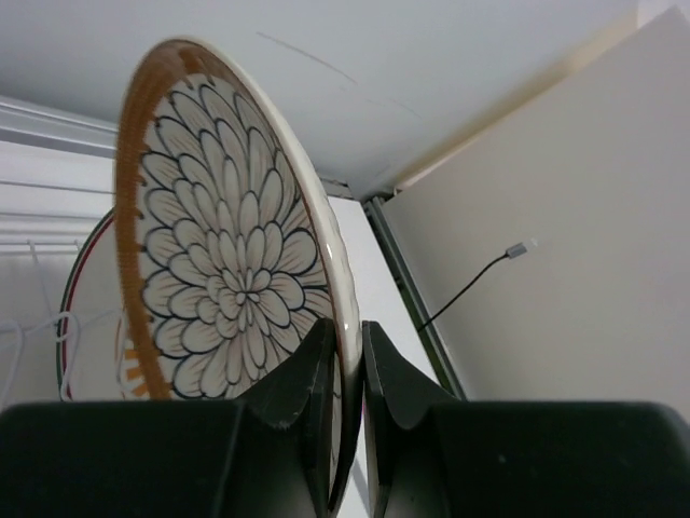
**Which is the closer of the two, the spot at pixel [368, 19] or the spot at pixel [594, 191]? Return JSON.**
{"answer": "spot at pixel [368, 19]"}

**Which is the closer of the two, the spot at pixel [513, 18] or the brown-rimmed plate seen at [231, 270]? Return JSON.**
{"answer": "brown-rimmed plate seen at [231, 270]"}

**Which is the closer of the two, the spot at pixel [511, 85] or the spot at pixel [36, 416]? Return JSON.**
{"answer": "spot at pixel [36, 416]"}

